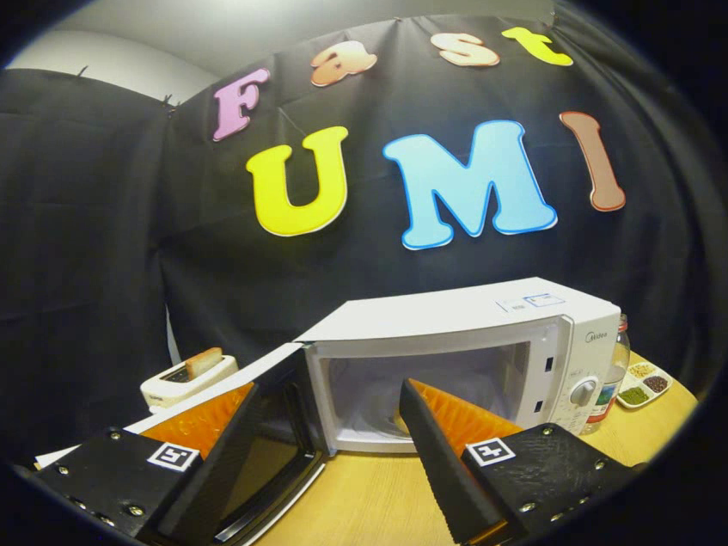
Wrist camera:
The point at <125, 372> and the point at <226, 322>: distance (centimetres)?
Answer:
roughly 42.4 centimetres
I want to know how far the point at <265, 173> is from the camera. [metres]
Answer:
roughly 0.721 metres
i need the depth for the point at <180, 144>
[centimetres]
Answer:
roughly 80.5 centimetres
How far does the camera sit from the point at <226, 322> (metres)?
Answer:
roughly 0.769 metres
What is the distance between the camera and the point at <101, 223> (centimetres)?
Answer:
roughly 57.6 centimetres
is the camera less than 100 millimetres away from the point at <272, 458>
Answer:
nope
